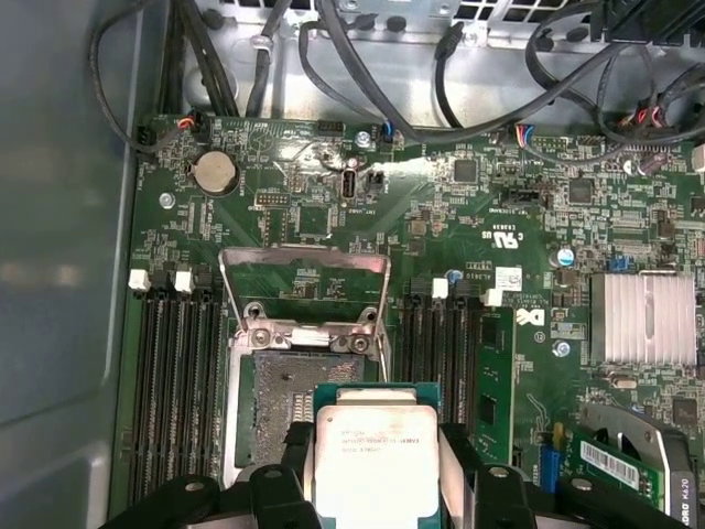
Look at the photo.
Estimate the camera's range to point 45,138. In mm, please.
It's about 151mm away.
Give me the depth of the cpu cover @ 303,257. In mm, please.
206mm or so.
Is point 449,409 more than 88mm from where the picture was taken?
Yep.
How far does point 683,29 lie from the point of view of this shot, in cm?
About 16.8cm from the camera.
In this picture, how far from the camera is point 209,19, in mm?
Maybe 233mm.
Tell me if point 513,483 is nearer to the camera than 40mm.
Nope.
